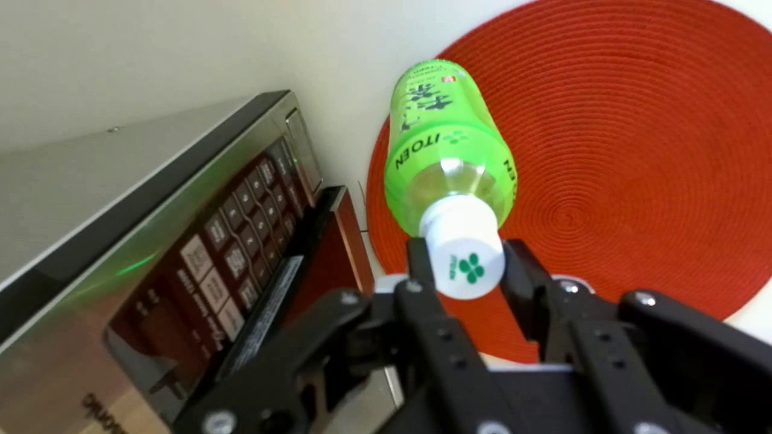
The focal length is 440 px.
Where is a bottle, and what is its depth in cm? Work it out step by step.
Pixel: (449, 172)
Edges: (384, 173), (516, 185)
Size in the image = sqrt((516 - 384)**2 + (185 - 173)**2) = 133 px
Actual size ~ 6.1 cm
Depth = focal length * actual size / size in the image = 440 * 6.1 / 133 = 20.2 cm
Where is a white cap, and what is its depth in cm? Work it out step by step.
Pixel: (459, 225)
Edges: (449, 196), (480, 296)
Size in the image = sqrt((480 - 449)**2 + (296 - 196)**2) = 105 px
Actual size ~ 4.2 cm
Depth = focal length * actual size / size in the image = 440 * 4.2 / 105 = 17.6 cm
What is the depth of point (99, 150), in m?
0.319
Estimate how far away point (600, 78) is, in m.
0.328
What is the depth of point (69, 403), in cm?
14.2
